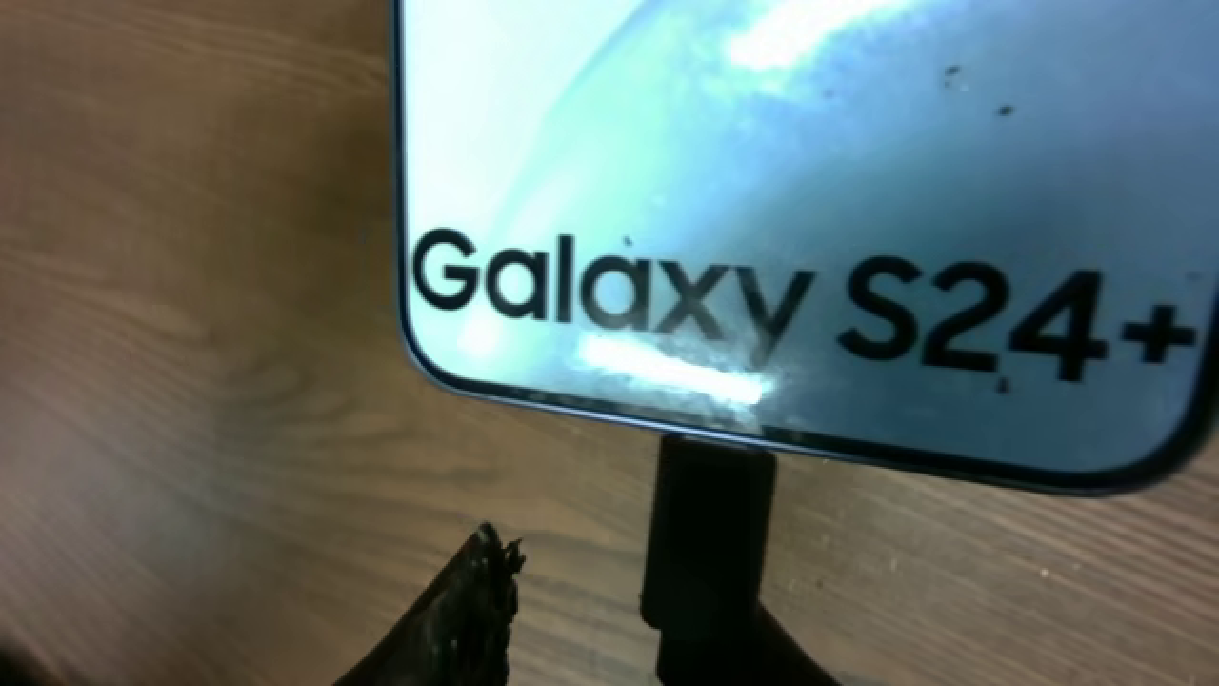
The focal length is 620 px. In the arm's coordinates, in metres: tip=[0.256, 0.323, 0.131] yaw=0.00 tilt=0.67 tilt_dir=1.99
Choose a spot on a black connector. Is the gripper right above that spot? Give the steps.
Black connector: pixel (715, 544)
Going straight down, the gripper lands at: (722, 501)
Offset right in the image ≈ 0.020 m
Offset up in the image ≈ 0.007 m, ignoring height (the point only appears below the landing spot because of the viewpoint)
Image right, in the arm's axes = (cos(yaw), sin(yaw)) = (cos(0.00), sin(0.00)) = (1.000, 0.000)
Image up, in the arm's axes = (-sin(yaw), cos(yaw)) = (0.000, 1.000)
Move = offset right · image right + offset up · image up = 0.020 · (1.000, 0.000) + 0.007 · (0.000, 1.000) = (0.020, 0.007) m
New position = tip + move = (0.256, 0.323) + (0.020, 0.007) = (0.276, 0.330) m
Distance to move = √(0.020² + 0.007²) = 0.021 m
Lined up (within 0.02 m)? 0.021 ≥ 0.02, so no
